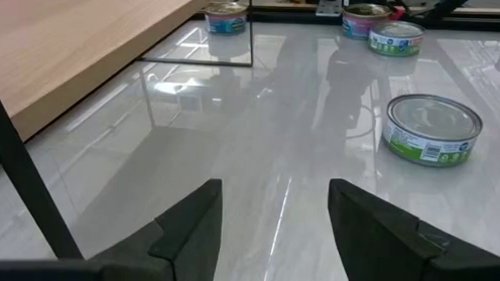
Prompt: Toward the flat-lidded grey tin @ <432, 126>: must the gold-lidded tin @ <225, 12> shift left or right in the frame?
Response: right

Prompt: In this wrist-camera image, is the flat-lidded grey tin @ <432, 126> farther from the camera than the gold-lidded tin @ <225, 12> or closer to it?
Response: closer

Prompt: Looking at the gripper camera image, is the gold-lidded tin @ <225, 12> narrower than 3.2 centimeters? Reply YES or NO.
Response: NO

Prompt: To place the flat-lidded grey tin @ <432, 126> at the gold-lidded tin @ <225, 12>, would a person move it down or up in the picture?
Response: up

